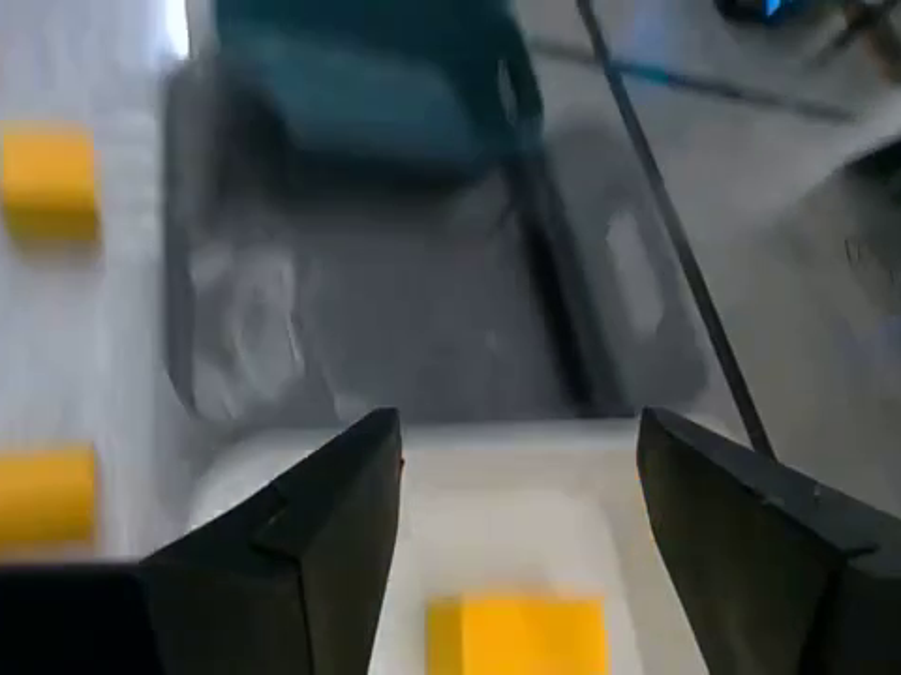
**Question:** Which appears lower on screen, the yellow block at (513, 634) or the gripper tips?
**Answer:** the yellow block at (513, 634)

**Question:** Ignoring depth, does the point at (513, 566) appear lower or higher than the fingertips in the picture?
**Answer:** lower

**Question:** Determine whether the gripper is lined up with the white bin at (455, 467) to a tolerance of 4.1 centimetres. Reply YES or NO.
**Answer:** NO

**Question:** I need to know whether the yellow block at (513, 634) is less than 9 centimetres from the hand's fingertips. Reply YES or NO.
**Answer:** NO

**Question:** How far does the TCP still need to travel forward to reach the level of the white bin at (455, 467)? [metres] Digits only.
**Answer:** 0.131

